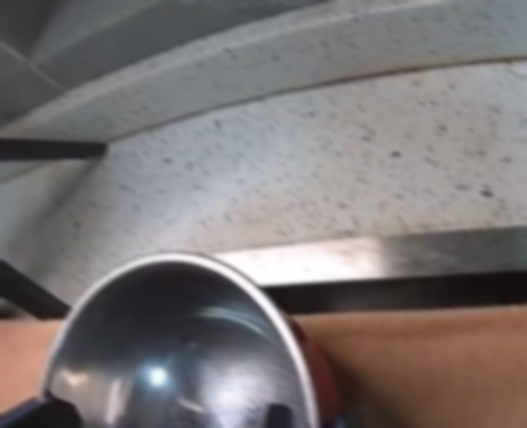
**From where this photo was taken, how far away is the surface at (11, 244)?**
Relative to the camera, the surface at (11, 244) sits at a depth of 347 mm.

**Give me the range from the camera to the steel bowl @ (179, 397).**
The depth of the steel bowl @ (179, 397) is 161 mm.

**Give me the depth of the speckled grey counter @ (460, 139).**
From the lens, the speckled grey counter @ (460, 139) is about 211 mm away.

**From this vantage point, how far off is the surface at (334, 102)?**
From the look of it, the surface at (334, 102) is 251 mm from the camera.

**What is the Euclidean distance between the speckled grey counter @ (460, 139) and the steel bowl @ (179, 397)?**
As the crow flies, the speckled grey counter @ (460, 139) to the steel bowl @ (179, 397) is 166 mm.

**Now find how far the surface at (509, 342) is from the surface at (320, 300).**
From the surface at (320, 300) to the surface at (509, 342) it is 89 mm.

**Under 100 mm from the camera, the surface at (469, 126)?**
no

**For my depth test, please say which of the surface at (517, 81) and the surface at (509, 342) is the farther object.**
Comparing the surface at (509, 342) and the surface at (517, 81), the more distant object is the surface at (517, 81).

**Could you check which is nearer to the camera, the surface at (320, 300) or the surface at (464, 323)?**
Of the surface at (320, 300) and the surface at (464, 323), the camera is closer to the surface at (464, 323).

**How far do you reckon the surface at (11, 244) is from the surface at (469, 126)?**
Going straight from the surface at (11, 244) to the surface at (469, 126) covers 330 mm.

